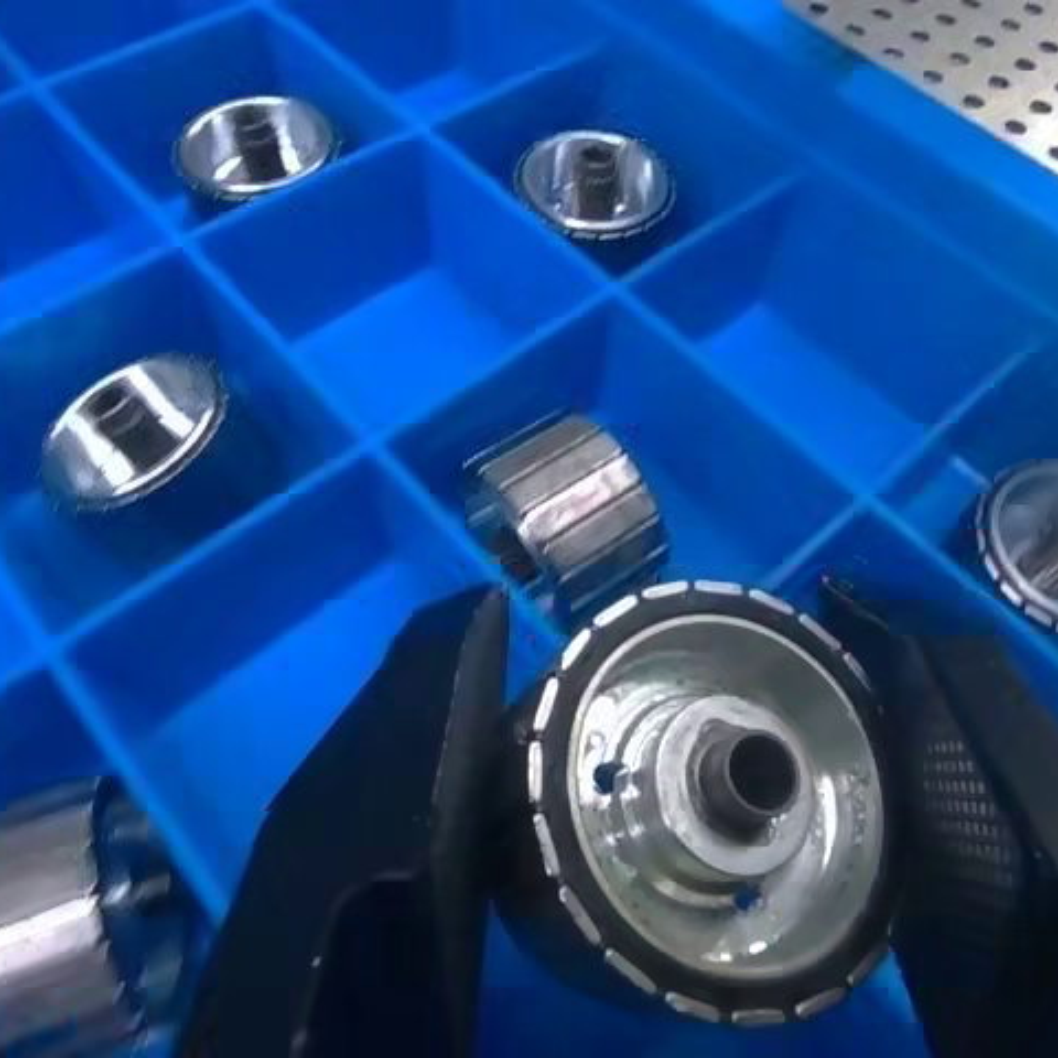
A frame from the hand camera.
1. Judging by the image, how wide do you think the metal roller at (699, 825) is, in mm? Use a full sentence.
From the image, the width of the metal roller at (699, 825) is estimated at 37 mm.
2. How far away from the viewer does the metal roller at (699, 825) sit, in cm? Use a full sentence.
Along the camera's viewing axis, the metal roller at (699, 825) is 7.5 cm out.
